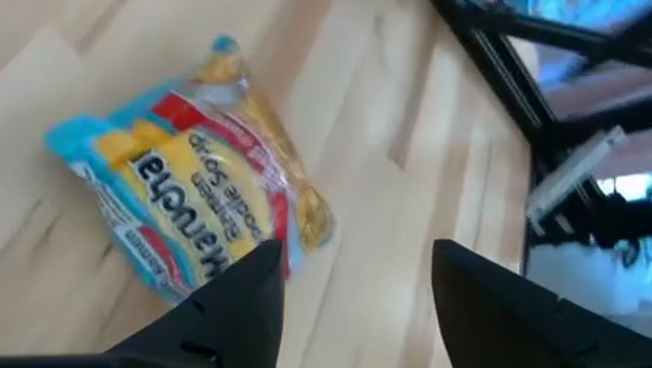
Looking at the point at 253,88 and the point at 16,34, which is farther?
the point at 253,88

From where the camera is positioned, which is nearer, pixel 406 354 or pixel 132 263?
pixel 132 263

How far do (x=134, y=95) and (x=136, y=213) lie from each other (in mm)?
72

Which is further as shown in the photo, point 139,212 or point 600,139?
point 600,139

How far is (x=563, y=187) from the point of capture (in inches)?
22.58

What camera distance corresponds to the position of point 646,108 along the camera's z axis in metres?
0.552

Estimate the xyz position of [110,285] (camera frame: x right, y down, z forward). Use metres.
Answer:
(-0.101, 0.048, 0.219)

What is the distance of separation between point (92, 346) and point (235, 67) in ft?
0.513

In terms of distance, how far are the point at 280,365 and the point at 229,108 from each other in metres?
0.153

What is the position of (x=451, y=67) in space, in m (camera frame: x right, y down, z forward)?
(0.137, -0.127, 0.520)

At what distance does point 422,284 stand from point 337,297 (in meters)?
0.103

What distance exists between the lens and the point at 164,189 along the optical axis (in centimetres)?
21.3

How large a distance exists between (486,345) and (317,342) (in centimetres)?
23.8

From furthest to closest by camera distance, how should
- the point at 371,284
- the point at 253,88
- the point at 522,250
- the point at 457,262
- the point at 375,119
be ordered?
the point at 522,250 → the point at 375,119 → the point at 371,284 → the point at 253,88 → the point at 457,262

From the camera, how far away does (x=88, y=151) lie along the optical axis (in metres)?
0.199

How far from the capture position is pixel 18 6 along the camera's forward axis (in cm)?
21.3

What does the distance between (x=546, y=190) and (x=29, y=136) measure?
54.7 cm

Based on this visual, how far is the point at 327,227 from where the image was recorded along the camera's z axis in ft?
0.942

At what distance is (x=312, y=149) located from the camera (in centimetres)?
33.7

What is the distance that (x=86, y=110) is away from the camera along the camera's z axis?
22.7 cm

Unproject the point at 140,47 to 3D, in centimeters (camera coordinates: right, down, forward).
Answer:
(-10.1, -7.5, 25.4)

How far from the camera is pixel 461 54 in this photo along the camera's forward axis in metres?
0.545

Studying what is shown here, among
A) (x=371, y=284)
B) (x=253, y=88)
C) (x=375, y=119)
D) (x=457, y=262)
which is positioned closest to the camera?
(x=457, y=262)
